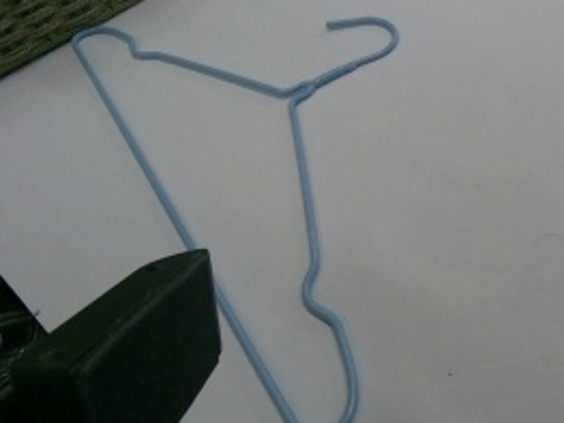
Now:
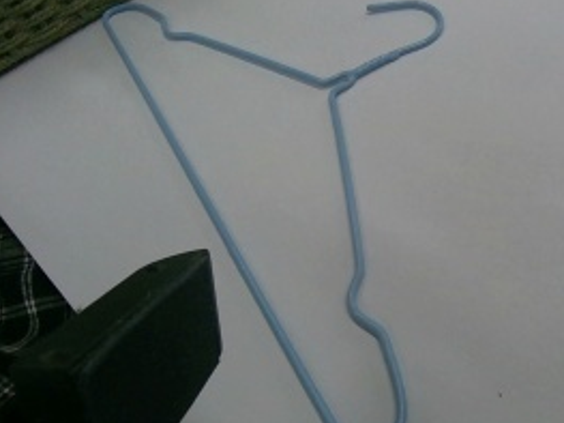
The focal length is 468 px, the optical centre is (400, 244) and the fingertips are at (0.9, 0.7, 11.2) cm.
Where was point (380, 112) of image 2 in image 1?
[337, 118]
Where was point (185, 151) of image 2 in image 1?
[149, 161]
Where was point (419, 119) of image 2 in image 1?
[375, 123]
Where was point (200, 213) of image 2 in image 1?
[163, 219]
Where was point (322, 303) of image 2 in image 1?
[277, 295]
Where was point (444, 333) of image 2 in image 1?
[397, 319]
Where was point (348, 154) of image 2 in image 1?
[305, 157]
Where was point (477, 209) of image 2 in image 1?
[431, 205]
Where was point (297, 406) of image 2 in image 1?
[250, 394]
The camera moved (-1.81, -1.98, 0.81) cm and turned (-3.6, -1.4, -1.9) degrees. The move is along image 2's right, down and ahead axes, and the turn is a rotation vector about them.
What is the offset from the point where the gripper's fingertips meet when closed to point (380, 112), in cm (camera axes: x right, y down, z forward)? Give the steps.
In image 1: (337, 118)
Lens distortion: small
With the camera's turn undone = (337, 118) rotated by (3.6, 1.4, 1.9) degrees = (352, 84)
Shift in x = 352 - 380 = -28 px
Pixels from centre = 352 - 400 = -48 px
Depth = (focal length × move right - pixels from centre × move ahead) / shift = (468 × (-1.81) - (-48) × 0.81) / (-28) = (-847.08 - (-38.88)) / (-28) = -808.2 / (-28) = 28.9 cm
Right of the camera = (x - centre x) × depth / focal length = (380 - 400) × 28.9 / 468 = -1.2 cm
Down from the camera = (y - centre y) × depth / focal length = (112 - 244) × 28.9 / 468 = -8.2 cm
Offset = (right, down, depth) - fingertips = (-1.2, -8.2, 28.9) - (0.9, 0.7, 11.2) = (-2.1, -8.9, 17.7) cm
Is that point where the fingertips would close? no
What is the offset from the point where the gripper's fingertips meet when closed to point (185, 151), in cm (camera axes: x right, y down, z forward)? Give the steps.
In image 1: (149, 161)
Lens distortion: small
With the camera's turn undone = (149, 161) rotated by (3.6, 1.4, 1.9) degrees = (164, 123)
Shift in y = 123 - 151 = -28 px
Pixels from centre = 123 - 244 = -121 px
Depth = (focal length × move down - pixels from centre × move ahead) / shift = (468 × (-1.98) - (-121) × 0.81) / (-28) = (-926.64 - (-98.01)) / (-28) = -828.63 / (-28) = 29.6 cm
Right of the camera = (x - centre x) × depth / focal length = (185 - 400) × 29.6 / 468 = -13.6 cm
Down from the camera = (y - centre y) × depth / focal length = (151 - 244) × 29.6 / 468 = -5.9 cm
Offset = (right, down, depth) - fingertips = (-13.6, -5.9, 29.6) - (0.9, 0.7, 11.2) = (-14.5, -6.6, 18.4) cm
Is that point where the fingertips would close? no
